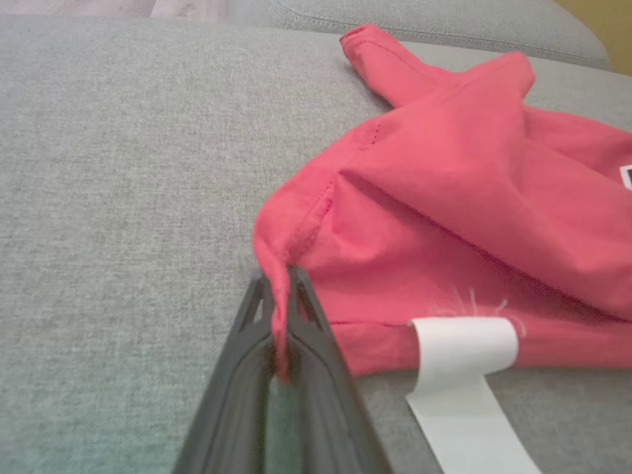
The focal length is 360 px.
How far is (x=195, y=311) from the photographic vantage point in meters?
0.10

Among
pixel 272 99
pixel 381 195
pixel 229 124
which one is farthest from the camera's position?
pixel 272 99

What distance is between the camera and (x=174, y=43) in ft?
0.72

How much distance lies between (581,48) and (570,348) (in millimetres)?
618

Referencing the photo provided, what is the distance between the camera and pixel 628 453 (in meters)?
0.11

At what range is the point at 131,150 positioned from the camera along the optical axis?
0.14m

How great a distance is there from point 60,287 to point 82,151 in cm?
6.5

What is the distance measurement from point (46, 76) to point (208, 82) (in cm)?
8.3

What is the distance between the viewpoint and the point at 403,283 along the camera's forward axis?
0.382ft

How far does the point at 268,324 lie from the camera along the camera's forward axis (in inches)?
3.21

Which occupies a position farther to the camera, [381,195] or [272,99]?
[272,99]

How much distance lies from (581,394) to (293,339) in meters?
0.10

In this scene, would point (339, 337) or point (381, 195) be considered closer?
point (339, 337)

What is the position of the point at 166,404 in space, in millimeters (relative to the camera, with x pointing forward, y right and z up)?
(87, -38, -44)

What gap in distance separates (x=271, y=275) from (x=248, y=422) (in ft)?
0.14

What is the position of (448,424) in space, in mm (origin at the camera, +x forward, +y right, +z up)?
(100, 37, -52)

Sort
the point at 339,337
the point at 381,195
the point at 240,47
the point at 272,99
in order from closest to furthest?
the point at 339,337 → the point at 381,195 → the point at 272,99 → the point at 240,47

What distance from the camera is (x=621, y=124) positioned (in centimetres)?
24.8

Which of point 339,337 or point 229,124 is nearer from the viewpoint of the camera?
point 339,337

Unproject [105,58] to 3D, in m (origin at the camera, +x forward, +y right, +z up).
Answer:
(0.192, -0.118, 0.102)

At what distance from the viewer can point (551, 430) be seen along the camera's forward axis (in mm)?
105

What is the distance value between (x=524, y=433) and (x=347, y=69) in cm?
20.7

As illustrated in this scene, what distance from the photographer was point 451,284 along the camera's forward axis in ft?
0.39
